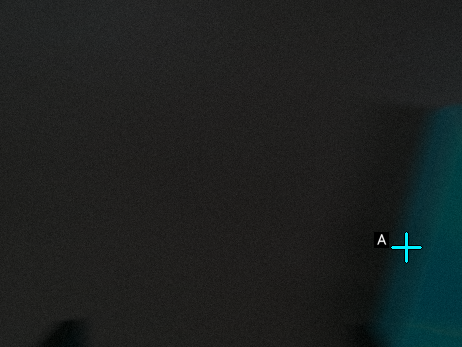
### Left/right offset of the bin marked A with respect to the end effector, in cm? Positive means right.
+19.3

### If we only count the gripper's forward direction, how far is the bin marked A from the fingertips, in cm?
35.1

